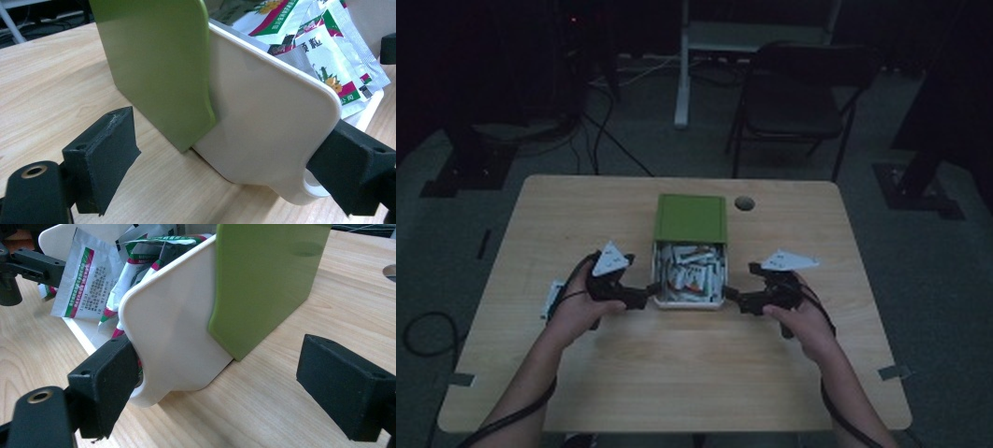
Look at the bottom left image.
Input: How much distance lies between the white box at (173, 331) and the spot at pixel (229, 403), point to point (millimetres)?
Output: about 91 millimetres
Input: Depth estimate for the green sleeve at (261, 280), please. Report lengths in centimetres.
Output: about 13.7 centimetres
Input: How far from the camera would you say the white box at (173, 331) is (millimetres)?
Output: about 95 millimetres
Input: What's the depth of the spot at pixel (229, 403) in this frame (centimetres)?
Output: about 15.8 centimetres
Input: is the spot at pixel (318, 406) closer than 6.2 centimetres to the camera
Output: no
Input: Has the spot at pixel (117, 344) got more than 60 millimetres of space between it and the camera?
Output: yes
